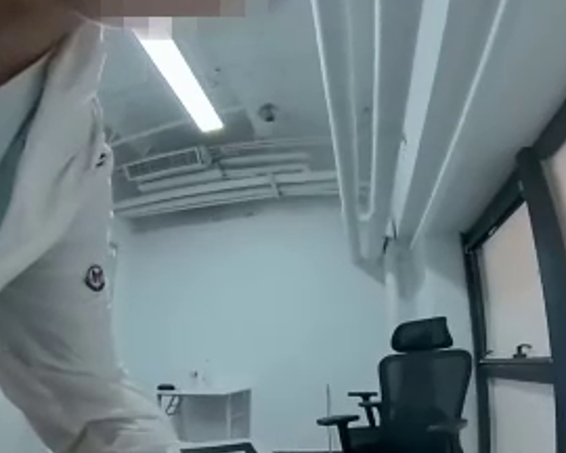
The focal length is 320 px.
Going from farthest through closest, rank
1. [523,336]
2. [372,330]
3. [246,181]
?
1. [246,181]
2. [372,330]
3. [523,336]

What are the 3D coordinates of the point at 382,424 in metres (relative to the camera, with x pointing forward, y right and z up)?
(1.315, 0.481, -0.970)

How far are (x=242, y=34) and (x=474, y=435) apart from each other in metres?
3.02

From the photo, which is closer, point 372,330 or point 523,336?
point 523,336

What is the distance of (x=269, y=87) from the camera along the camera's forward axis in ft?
8.65

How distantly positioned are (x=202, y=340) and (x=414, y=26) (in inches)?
121.38

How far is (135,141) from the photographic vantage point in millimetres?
3205

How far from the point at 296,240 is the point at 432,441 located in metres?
2.33

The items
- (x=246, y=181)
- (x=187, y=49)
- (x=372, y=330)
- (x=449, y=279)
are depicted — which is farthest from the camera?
(x=246, y=181)

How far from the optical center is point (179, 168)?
10.382 ft

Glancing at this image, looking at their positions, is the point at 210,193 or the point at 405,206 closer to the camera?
the point at 405,206

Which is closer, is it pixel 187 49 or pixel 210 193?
pixel 187 49

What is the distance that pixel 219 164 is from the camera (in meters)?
3.23

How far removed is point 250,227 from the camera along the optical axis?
3.41 m

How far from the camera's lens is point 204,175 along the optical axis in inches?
125.45

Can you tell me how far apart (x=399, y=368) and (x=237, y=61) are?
238.0 centimetres

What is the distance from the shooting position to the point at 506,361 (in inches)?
46.55

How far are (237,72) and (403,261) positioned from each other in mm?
1993

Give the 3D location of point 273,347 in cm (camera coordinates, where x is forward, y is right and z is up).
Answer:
(287.7, -11.1, -112.7)

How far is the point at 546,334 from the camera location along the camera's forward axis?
94.5 cm

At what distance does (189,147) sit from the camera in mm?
3086

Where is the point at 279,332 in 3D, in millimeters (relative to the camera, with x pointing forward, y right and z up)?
(2910, -46, -991)

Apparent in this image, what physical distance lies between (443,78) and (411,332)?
3.741 ft
